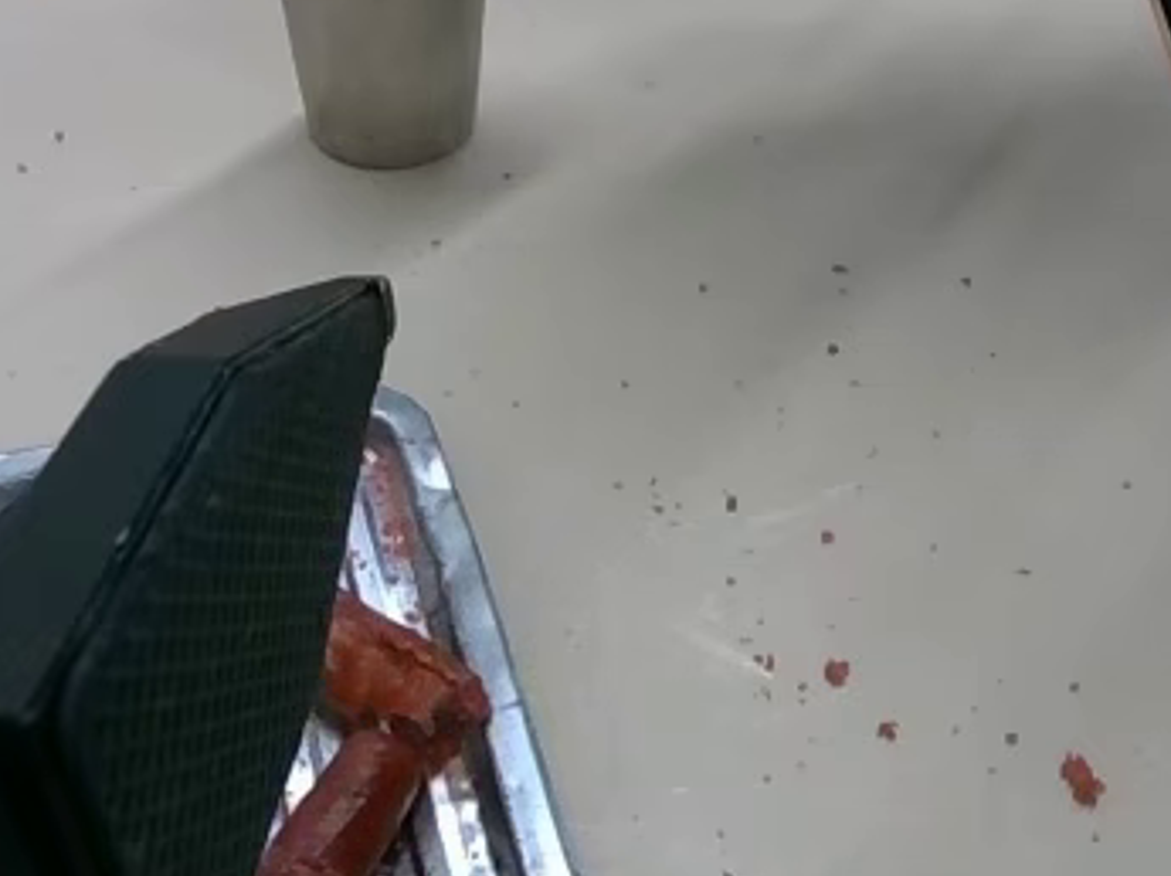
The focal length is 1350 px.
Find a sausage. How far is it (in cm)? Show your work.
Position in the image: (388, 677)
Edge pixels: (375, 726), (424, 636)
Apparent size = sqrt((424 - 375)^2 + (726 - 636)^2) = 102 px
Real size ≈ 1.7 cm
Distance = focal length * real size / apparent size = 1350 * 1.7 / 102 = 22.5 cm
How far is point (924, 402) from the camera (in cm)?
32.5
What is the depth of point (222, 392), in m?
0.072
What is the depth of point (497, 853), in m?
0.222
